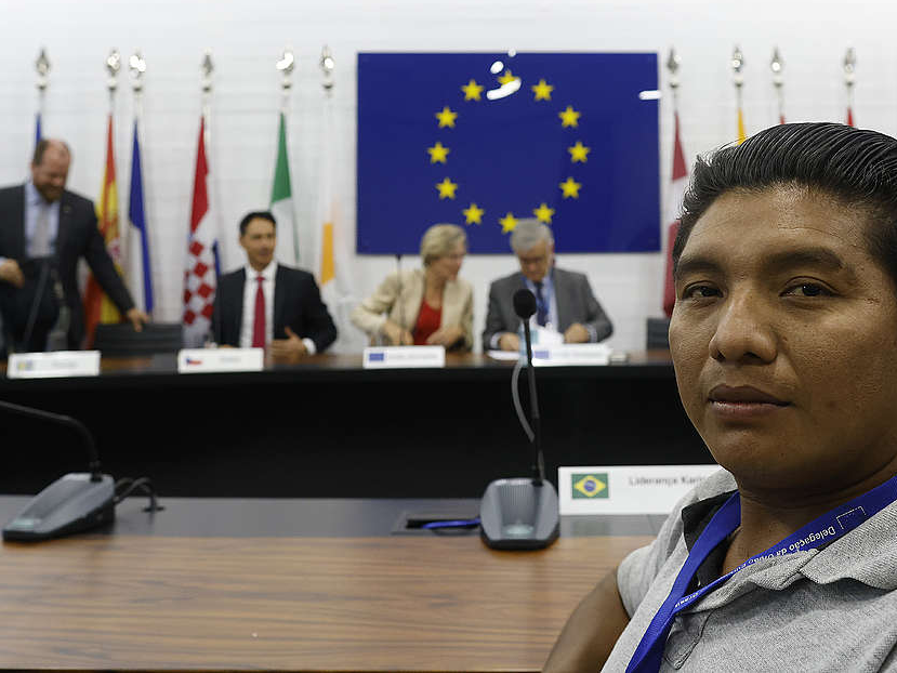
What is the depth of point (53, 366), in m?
3.502
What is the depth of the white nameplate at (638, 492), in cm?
171.2
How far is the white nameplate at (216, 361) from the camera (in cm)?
359.0
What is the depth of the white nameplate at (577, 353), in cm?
362.5
